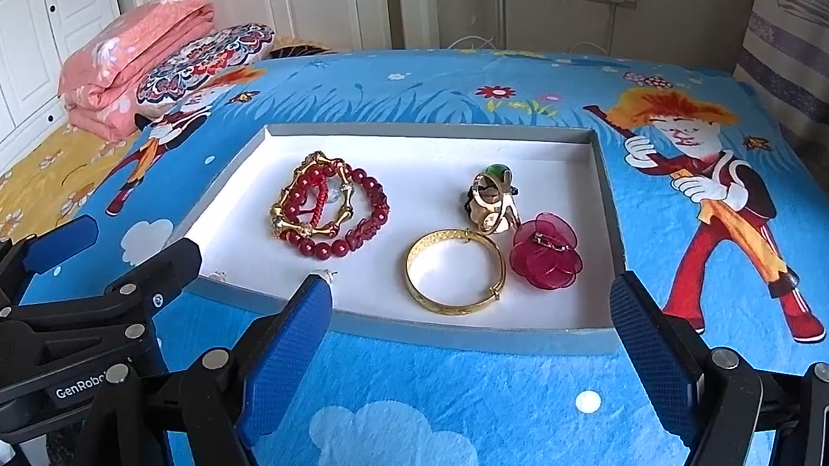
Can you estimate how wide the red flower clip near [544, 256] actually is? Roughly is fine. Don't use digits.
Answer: forty-four millimetres
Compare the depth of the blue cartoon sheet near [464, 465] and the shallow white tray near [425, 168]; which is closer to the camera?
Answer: the blue cartoon sheet
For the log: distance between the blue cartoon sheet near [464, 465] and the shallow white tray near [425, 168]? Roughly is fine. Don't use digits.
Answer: two hundred fourteen millimetres
